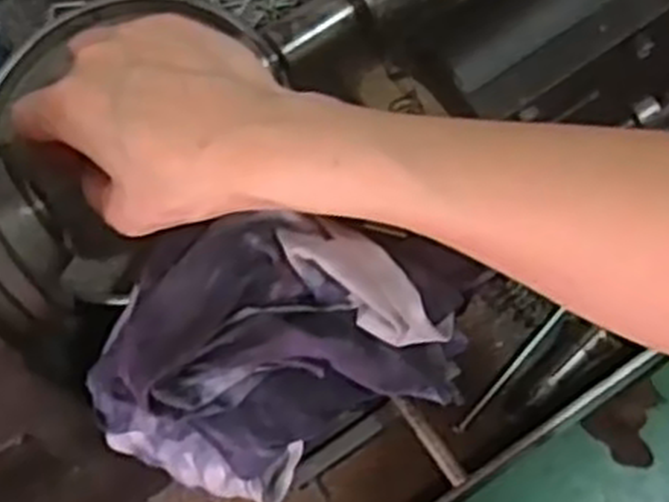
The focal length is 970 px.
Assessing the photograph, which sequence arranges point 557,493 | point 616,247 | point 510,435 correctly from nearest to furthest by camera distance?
point 616,247 < point 510,435 < point 557,493

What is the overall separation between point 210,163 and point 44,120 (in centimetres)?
6.5

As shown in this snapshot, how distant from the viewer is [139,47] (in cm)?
36.5

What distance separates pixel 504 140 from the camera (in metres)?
0.300

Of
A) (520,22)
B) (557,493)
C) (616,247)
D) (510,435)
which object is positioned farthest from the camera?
(557,493)

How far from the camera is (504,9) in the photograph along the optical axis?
463mm

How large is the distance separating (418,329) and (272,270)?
0.198 ft

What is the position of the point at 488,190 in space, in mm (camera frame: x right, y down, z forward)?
(49, -19, 304)

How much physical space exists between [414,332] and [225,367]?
70mm

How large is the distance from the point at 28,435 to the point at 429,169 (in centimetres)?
22.8

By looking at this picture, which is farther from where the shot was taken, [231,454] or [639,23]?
[639,23]

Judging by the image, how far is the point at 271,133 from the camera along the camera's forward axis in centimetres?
33.5

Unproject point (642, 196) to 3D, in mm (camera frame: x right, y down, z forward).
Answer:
(90, -16, 278)

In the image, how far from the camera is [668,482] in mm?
1214

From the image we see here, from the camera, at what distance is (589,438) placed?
1.224m

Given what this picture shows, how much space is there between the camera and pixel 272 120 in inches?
13.24

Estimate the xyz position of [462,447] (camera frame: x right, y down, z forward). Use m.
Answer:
(0.076, 0.117, 0.573)

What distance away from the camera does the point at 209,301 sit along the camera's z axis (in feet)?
1.170

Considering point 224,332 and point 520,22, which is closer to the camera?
point 224,332

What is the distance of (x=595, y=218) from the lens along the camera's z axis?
28.7 centimetres

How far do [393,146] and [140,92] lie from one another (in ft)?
0.327

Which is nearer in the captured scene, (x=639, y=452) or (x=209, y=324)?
(x=209, y=324)

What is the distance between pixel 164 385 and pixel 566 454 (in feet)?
3.154
